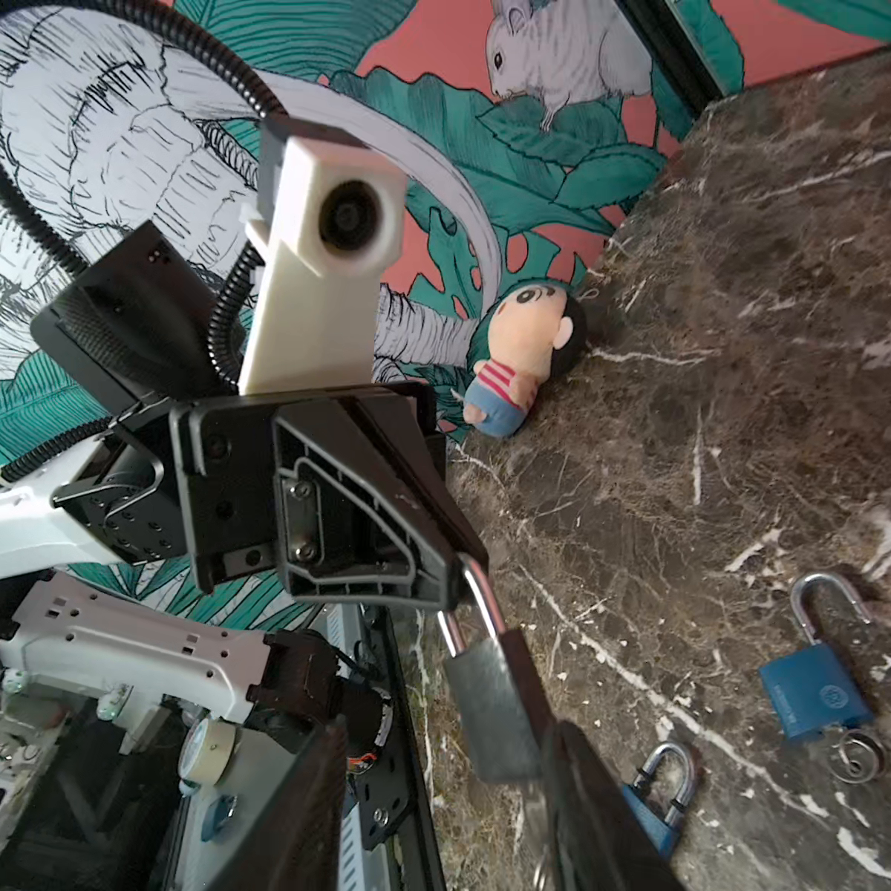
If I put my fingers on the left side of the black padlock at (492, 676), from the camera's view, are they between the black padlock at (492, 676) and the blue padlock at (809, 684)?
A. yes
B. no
B.
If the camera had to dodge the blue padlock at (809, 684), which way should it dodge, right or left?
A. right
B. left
B.
